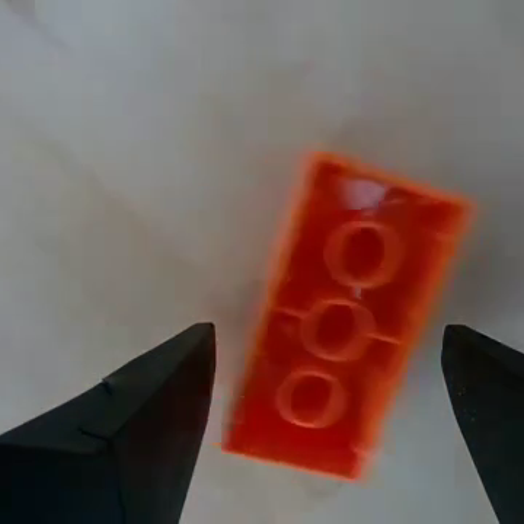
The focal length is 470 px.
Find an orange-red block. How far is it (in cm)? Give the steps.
Pixel: (376, 227)
Edge pixels: (300, 466), (393, 178)
Size in pixels = sqrt((393 - 300)^2 + (466 - 178)^2) = 303 px
Real size ≈ 6.7 cm
Distance = focal length * real size / size in pixels = 470 * 6.7 / 303 = 10.4 cm
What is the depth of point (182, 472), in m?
0.083
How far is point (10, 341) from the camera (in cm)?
12.2
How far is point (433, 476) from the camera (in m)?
0.146
